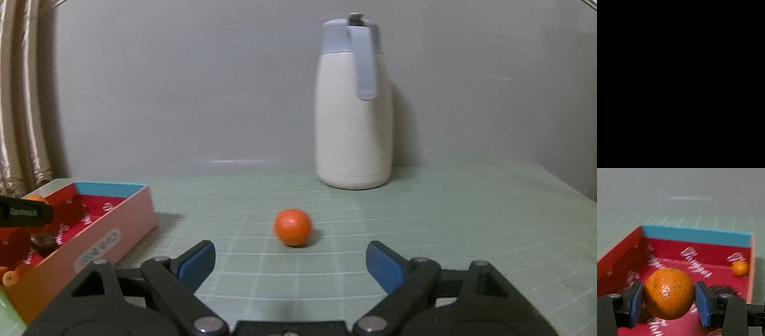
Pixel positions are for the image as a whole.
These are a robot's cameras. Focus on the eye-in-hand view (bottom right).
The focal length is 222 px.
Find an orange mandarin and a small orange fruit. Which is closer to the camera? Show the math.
Orange mandarin: at (669, 291), depth ≈ 13.4 cm
Small orange fruit: at (740, 267), depth ≈ 28.9 cm
Compare the depths: 13.4 < 28.9
Answer: orange mandarin
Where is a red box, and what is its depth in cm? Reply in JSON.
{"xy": [599, 268], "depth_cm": 25.6}
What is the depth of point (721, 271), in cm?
31.2
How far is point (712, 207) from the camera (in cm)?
56.1
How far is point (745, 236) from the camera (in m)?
0.285
